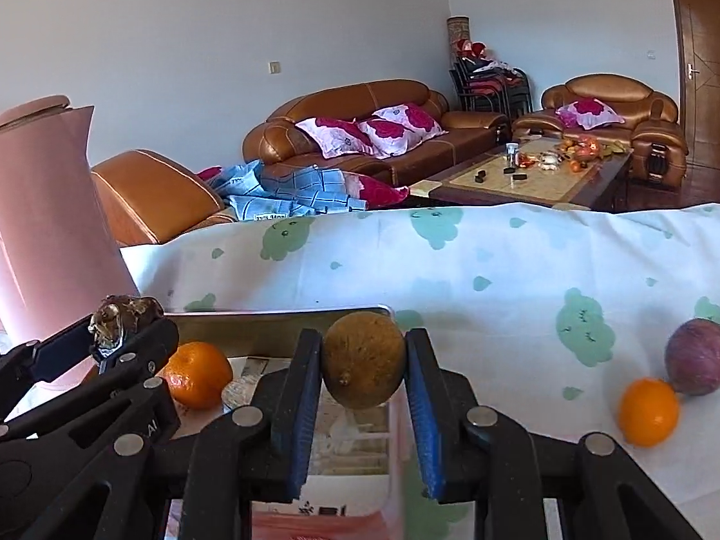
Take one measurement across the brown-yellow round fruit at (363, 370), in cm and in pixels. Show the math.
Real size: about 3.0 cm
Opposite edges: (363, 310), (363, 409)
Apparent size = 409 - 310 = 99 px
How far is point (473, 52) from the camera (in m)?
3.831
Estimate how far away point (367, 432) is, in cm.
20.9
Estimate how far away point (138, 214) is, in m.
1.061
